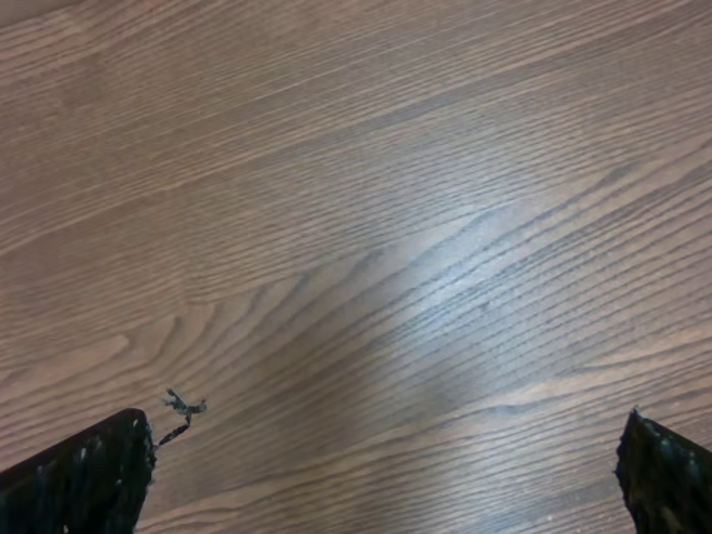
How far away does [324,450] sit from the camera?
32.2cm

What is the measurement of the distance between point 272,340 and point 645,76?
1.066 ft

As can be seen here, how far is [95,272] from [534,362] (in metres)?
0.312

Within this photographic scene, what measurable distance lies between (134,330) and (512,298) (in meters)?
0.262

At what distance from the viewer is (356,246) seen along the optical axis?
337 millimetres

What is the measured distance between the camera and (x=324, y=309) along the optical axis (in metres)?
0.334

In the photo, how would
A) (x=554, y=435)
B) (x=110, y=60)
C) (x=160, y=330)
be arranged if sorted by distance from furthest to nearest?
(x=110, y=60)
(x=160, y=330)
(x=554, y=435)

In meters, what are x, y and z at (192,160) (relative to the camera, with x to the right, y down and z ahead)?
(-0.117, -0.077, 0.357)

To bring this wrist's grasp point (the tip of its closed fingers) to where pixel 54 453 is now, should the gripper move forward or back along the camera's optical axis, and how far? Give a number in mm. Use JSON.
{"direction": "back", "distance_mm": 19}

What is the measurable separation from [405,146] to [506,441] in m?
0.213

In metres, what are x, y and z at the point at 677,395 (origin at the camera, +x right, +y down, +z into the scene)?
(0.213, 0.085, 0.302)

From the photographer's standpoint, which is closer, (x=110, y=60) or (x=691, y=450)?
(x=691, y=450)

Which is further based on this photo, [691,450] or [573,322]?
[573,322]

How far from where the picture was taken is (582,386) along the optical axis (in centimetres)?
30.9

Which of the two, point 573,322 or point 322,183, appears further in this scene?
point 322,183

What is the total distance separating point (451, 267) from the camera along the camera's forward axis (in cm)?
32.8

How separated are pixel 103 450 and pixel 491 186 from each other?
298 millimetres

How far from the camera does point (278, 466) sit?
1.063ft

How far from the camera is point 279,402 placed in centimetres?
32.9

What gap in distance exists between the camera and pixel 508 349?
31.8 cm

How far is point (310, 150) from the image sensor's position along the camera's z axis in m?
0.349

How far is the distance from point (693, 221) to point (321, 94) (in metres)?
0.277

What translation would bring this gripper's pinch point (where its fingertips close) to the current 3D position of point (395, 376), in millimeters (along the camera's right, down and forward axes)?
(21, 39, 228)

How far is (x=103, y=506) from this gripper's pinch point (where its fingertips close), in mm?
51

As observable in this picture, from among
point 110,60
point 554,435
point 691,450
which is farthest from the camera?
point 110,60

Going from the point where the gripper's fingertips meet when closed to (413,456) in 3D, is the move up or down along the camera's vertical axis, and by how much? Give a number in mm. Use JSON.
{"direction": "down", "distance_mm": 91}

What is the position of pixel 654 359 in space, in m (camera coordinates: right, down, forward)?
(0.200, 0.062, 0.306)
